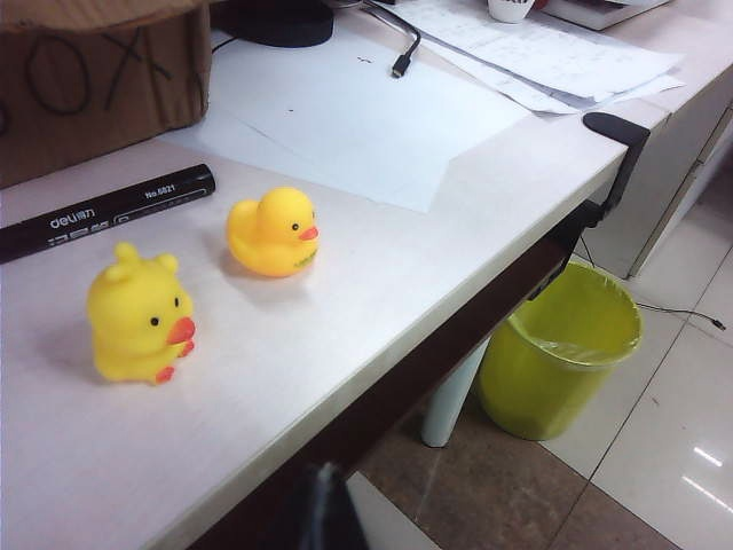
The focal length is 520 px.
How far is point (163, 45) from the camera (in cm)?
32.1
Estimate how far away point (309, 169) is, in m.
0.350
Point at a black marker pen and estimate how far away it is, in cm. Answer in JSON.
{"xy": [103, 212], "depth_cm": 27.8}
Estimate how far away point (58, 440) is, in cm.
19.6
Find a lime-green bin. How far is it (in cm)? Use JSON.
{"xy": [562, 360], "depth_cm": 81.6}
